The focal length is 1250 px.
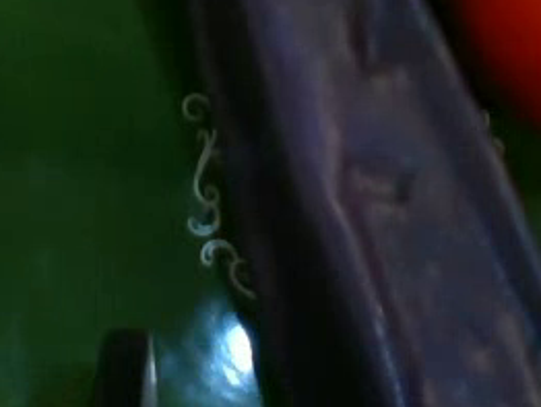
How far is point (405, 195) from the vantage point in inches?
8.02

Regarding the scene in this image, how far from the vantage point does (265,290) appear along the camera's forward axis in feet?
0.72

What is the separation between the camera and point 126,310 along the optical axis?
8.83 inches

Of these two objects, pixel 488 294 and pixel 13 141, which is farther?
pixel 13 141

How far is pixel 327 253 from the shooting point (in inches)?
8.02

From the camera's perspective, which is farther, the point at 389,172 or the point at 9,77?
the point at 9,77

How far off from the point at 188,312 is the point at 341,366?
3.5 centimetres

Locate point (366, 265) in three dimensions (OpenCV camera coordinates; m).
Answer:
(0.015, 0.010, 0.201)

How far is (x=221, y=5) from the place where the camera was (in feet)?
0.70

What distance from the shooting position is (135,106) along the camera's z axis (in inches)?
9.25

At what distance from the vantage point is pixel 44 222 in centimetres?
22.5

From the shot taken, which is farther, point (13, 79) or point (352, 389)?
point (13, 79)

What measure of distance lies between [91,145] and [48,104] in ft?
0.04

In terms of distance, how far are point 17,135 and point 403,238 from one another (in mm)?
75

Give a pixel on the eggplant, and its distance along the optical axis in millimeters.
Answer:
(360, 127), 205 millimeters

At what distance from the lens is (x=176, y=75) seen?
238 millimetres

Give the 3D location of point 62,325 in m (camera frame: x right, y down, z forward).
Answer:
(-0.037, 0.022, 0.221)
